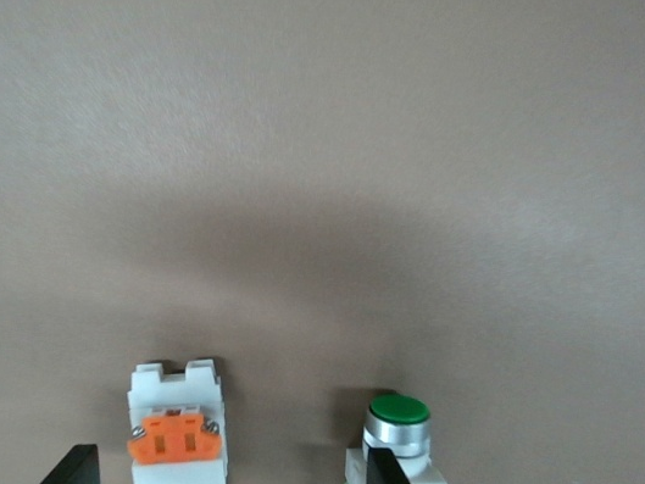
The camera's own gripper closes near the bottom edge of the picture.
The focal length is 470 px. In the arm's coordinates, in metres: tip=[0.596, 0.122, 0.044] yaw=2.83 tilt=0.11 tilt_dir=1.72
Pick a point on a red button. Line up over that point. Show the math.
Red button: pixel (178, 456)
Spot straight below the gripper: (233, 410)
Gap right in the picture: about -0.022 m
Gap up in the picture: about -0.006 m
Picture right, in the arm's axes = (cos(yaw), sin(yaw)) = (cos(2.83), sin(2.83)) = (-0.952, 0.307)
Picture up, in the arm's axes = (-sin(yaw), cos(yaw)) = (-0.307, -0.952)
Move = gap right * picture right + gap up * picture up = -0.022 * (-0.952, 0.307) + (-0.006) * (-0.307, -0.952) = (0.023, -0.001) m
New position = tip + move = (0.596, 0.122) + (0.023, -0.001) = (0.619, 0.121) m
Distance to move = sqrt(0.023^2 + (-0.001)^2) = 0.023 m
Lined up to begin with (within 0.02 m)? 0.023 >= 0.02, so no
